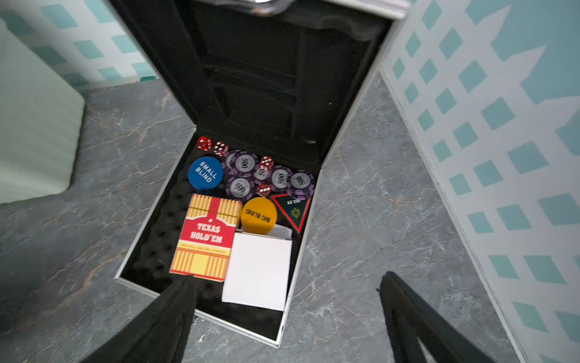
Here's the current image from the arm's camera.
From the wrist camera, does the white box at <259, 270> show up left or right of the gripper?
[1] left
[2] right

1

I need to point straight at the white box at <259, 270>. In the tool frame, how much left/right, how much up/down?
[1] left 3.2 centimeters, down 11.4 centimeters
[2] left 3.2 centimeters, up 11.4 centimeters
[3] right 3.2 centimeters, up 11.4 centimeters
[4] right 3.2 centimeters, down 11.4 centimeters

1

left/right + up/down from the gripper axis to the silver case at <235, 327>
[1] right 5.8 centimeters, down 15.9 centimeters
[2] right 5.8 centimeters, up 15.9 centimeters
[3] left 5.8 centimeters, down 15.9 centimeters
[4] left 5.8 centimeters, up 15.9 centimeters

3

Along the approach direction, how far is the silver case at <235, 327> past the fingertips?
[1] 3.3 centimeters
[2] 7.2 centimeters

2

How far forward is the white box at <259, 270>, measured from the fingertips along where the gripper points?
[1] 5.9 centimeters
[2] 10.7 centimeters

2

